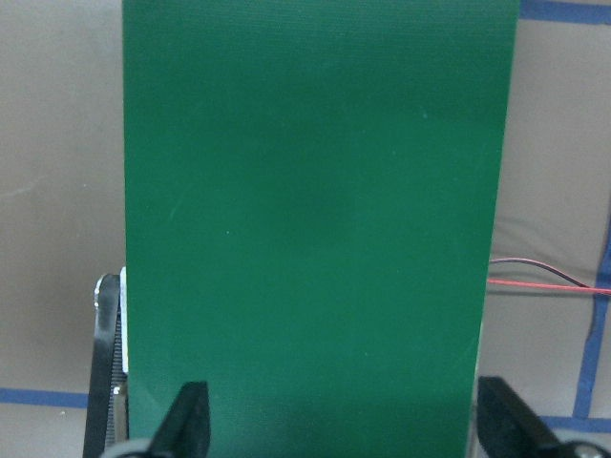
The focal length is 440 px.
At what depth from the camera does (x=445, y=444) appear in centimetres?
19.1

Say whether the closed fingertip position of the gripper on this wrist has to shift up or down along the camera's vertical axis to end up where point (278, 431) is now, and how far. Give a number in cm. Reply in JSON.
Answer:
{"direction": "down", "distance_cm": 3.0}

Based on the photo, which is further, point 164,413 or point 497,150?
point 164,413

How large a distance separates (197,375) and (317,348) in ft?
0.171

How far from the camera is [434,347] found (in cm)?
18.4

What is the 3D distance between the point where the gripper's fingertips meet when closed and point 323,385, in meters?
0.029

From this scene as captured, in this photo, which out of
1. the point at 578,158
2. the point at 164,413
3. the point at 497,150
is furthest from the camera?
the point at 578,158

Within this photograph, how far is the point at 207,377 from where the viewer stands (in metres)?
0.187

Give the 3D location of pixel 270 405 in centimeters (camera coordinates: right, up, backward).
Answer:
(-1.6, -7.5, -19.0)

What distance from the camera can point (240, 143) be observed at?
171mm

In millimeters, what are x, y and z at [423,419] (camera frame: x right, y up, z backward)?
(50, -81, -190)

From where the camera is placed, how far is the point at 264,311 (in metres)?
0.182

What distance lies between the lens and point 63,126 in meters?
0.241

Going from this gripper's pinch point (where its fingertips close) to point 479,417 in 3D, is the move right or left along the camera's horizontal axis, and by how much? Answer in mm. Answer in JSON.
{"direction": "right", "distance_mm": 44}

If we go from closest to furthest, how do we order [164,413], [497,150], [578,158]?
[497,150]
[164,413]
[578,158]

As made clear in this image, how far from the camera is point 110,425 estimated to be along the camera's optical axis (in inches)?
7.89

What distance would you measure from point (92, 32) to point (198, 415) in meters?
0.205

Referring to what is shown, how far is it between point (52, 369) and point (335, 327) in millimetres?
190

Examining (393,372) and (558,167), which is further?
(558,167)

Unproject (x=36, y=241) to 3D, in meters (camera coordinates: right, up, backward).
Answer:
(-0.154, -0.007, -0.252)

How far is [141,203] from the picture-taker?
0.174 metres

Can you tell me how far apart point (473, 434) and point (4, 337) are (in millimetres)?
264

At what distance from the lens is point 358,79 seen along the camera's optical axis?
16.6 cm

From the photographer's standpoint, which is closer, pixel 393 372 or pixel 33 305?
pixel 393 372

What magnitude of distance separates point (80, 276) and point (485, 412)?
223mm

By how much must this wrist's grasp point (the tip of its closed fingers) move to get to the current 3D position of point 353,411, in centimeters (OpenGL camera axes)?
(0.8, -2.0, -2.9)

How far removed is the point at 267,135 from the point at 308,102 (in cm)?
2.0
